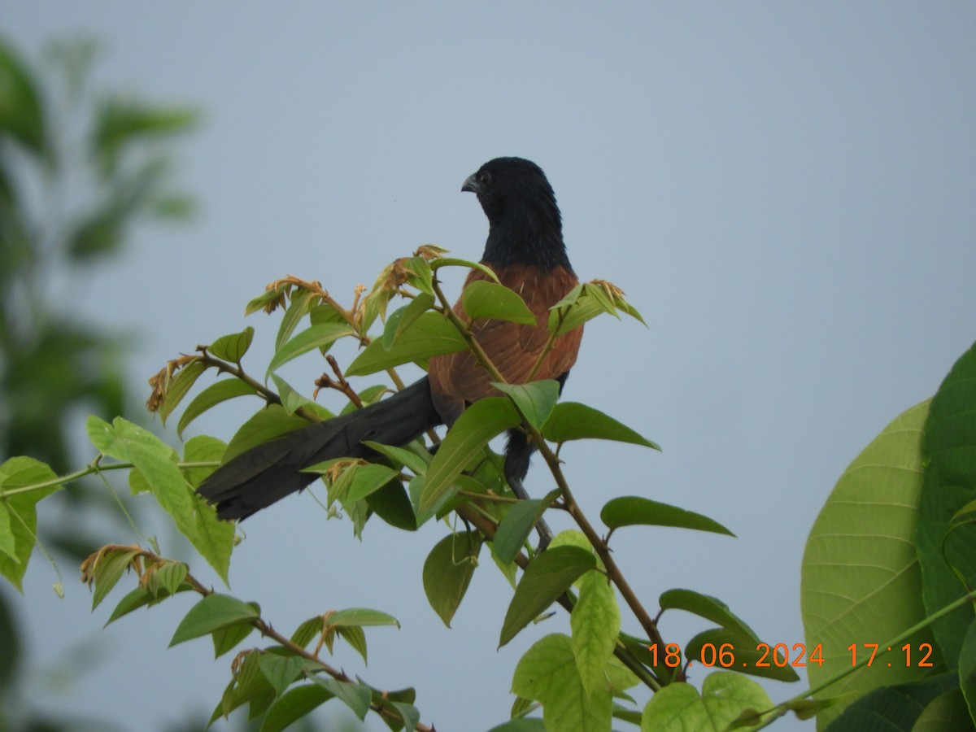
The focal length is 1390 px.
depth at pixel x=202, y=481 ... 25 inches
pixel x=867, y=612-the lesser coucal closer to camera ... pixel x=867, y=612
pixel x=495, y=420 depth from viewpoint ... 20 inches
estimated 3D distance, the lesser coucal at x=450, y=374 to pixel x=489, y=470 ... 4 inches
